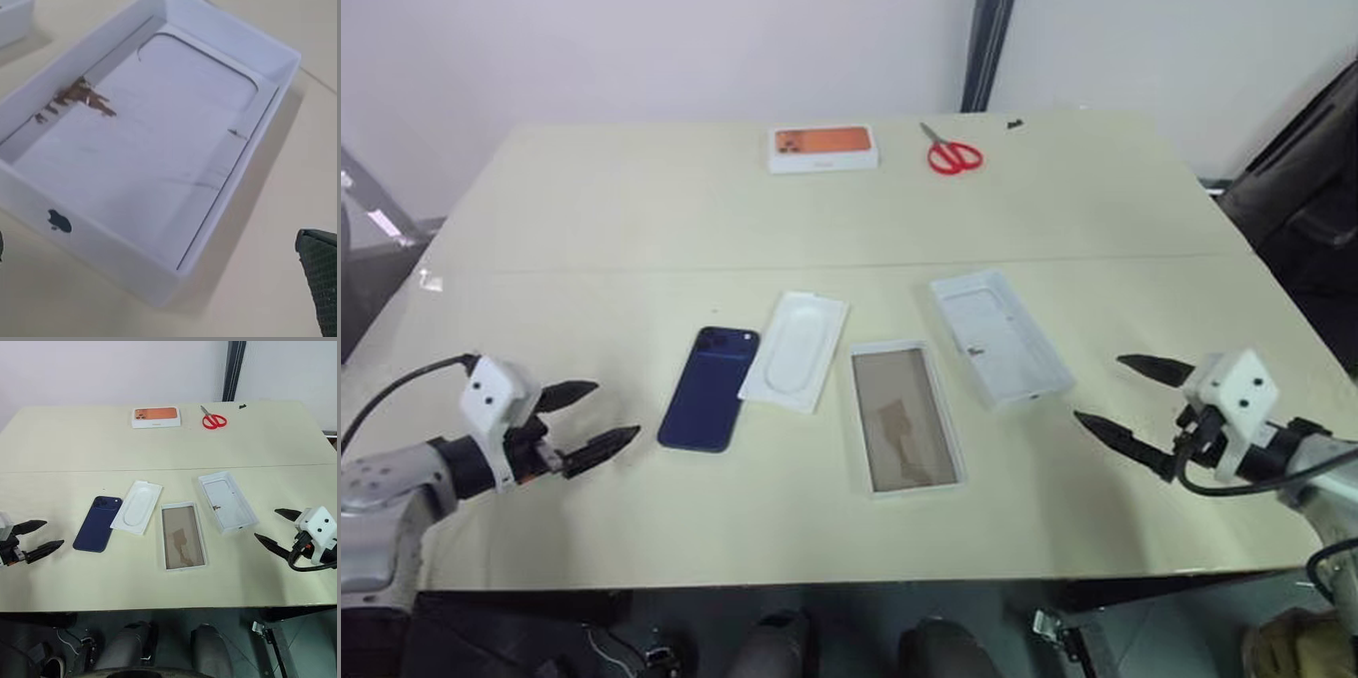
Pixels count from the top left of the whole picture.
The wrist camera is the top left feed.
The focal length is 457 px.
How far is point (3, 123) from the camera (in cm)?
20.4
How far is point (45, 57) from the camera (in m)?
0.260
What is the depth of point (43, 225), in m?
0.182
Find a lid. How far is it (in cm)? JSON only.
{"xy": [127, 167], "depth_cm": 22.1}
